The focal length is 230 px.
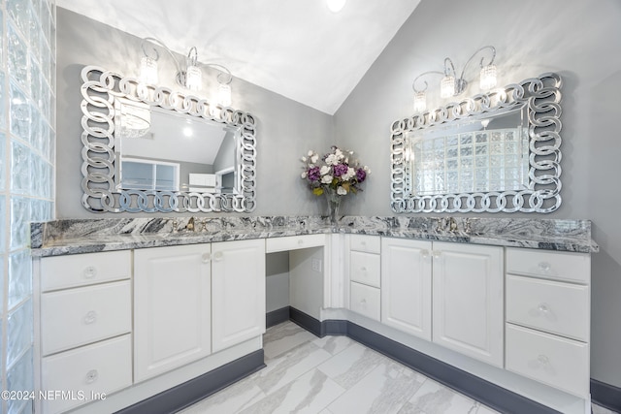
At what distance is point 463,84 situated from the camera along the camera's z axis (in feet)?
5.81

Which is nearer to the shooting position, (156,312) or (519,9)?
(156,312)

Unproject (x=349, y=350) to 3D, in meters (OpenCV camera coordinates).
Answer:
(0.32, 1.15, 1.85)

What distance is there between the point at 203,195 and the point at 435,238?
1.70 m

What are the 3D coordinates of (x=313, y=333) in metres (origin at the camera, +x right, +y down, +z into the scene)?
(0.03, 1.15, 2.11)

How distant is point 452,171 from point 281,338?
79.1 inches

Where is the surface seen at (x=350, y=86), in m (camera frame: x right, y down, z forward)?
(0.44, -1.31, 2.51)

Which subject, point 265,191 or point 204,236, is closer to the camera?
point 204,236

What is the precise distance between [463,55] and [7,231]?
2715mm

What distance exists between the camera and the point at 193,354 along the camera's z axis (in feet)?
4.29

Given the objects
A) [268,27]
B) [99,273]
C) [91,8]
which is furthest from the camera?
[268,27]

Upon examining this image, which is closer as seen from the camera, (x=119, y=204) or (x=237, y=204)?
(x=119, y=204)

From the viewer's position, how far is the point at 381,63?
2283mm

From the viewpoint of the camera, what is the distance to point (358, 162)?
2.48m

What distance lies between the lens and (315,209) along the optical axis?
8.50 ft

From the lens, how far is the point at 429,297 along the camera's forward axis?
1.52 meters

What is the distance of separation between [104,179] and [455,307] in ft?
7.56

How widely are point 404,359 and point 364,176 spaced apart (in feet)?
5.16

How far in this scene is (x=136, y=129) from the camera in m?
1.53

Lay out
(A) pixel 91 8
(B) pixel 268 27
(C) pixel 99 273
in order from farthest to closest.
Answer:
(B) pixel 268 27
(A) pixel 91 8
(C) pixel 99 273

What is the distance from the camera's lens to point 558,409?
3.78ft

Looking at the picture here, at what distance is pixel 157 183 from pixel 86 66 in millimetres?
762

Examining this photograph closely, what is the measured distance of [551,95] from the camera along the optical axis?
4.72 feet
